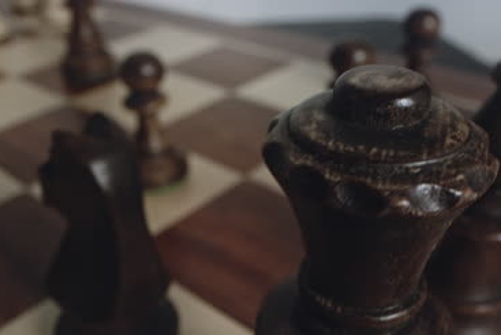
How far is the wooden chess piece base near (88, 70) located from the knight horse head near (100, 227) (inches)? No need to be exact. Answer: 7 inches
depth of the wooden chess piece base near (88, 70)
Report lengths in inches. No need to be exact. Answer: 15 inches
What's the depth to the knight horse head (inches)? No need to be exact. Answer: 9 inches
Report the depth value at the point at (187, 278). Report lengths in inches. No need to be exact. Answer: 10 inches
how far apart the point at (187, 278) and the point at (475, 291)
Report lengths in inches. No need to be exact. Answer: 3 inches
